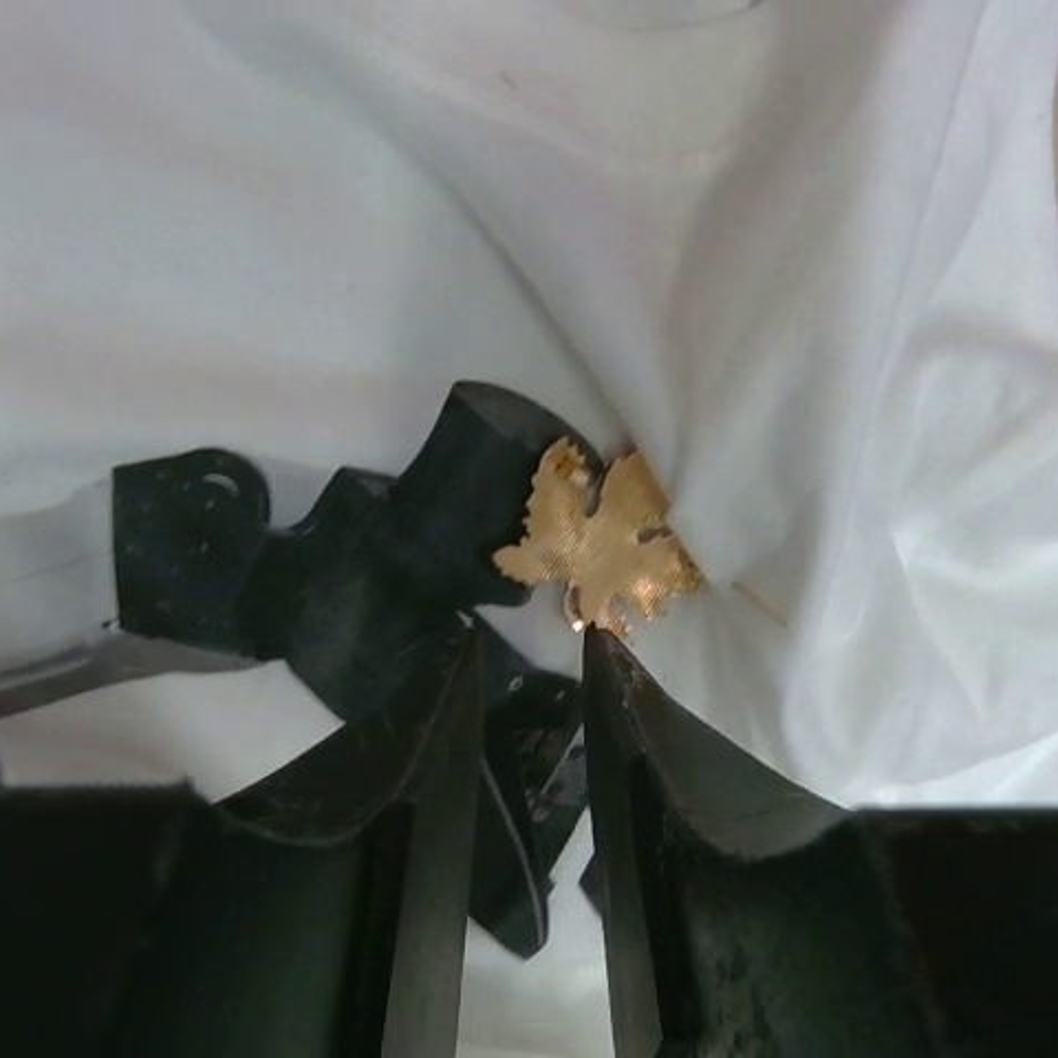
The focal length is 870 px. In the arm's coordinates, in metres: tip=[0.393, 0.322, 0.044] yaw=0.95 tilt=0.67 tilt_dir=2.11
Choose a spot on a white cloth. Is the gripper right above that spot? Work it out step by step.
White cloth: at (746, 236)
Spot straight below the gripper: (497, 604)
Offset right in the picture ≈ 0.045 m
Offset up in the picture ≈ 0.068 m
Picture right, in the arm's axes = (cos(yaw), sin(yaw)) = (cos(0.95), sin(0.95)) = (0.582, 0.813)
Picture up, in the arm's axes = (-sin(yaw), cos(yaw)) = (-0.813, 0.582)
Move = offset right · picture right + offset up · picture up = 0.045 · (0.582, 0.813) + 0.068 · (-0.813, 0.582) = (-0.029, 0.076) m
Goal = tip + move = (0.393, 0.322) + (-0.029, 0.076) = (0.364, 0.398) m
Length of the move = √((-0.029)² + 0.076²) = 0.081 m
Lined up (within 0.02 m)? 0.081 ≥ 0.02, so no
